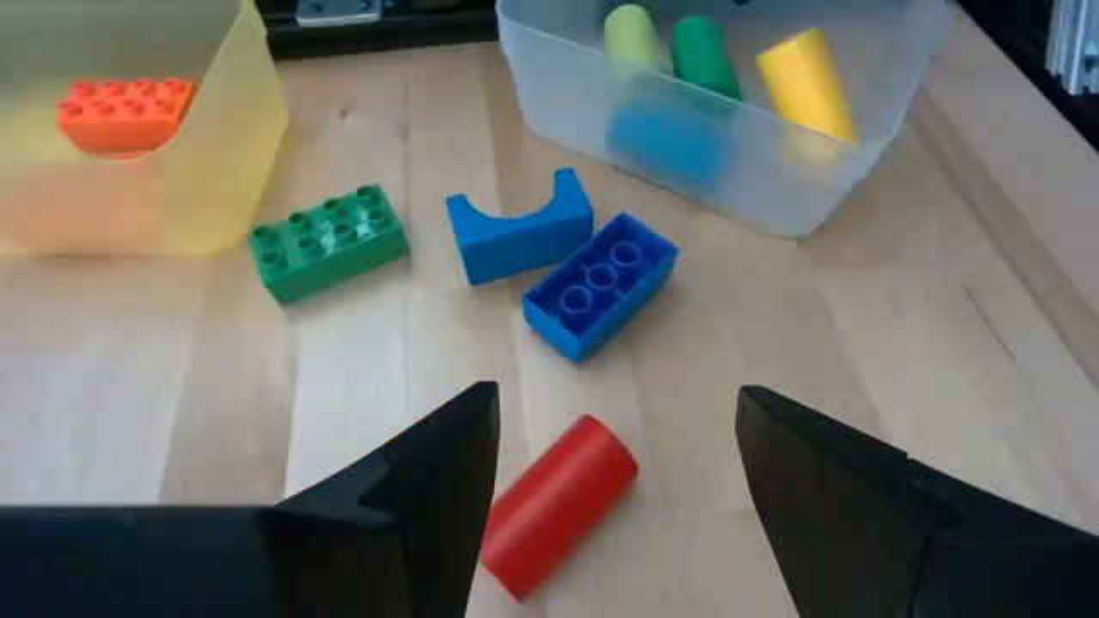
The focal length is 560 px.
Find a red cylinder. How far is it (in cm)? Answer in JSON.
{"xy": [558, 503], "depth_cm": 17.8}
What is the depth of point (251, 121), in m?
0.268
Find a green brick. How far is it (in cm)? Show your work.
Position in the image: (327, 241)
Edges: (258, 270), (400, 216)
Span in pixels = sqrt((400 - 258)^2 + (270 - 216)^2) = 152 px
True span ≈ 6.4 cm
Depth = focal length * true span / span in pixels = 560 * 6.4 / 152 = 23.6 cm
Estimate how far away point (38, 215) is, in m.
0.238
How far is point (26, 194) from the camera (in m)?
0.226
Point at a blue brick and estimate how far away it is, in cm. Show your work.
Position in the image: (598, 282)
Edges: (543, 337), (659, 235)
Span in pixels = sqrt((659 - 543)^2 + (337 - 235)^2) = 154 px
True span ≈ 6.7 cm
Depth = focal length * true span / span in pixels = 560 * 6.7 / 154 = 24.4 cm
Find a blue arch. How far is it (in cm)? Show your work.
Position in the image: (514, 232)
Edges: (456, 242), (591, 208)
Span in pixels = sqrt((591 - 456)^2 + (242 - 208)^2) = 139 px
True span ≈ 6.0 cm
Depth = focal length * true span / span in pixels = 560 * 6.0 / 139 = 24.2 cm
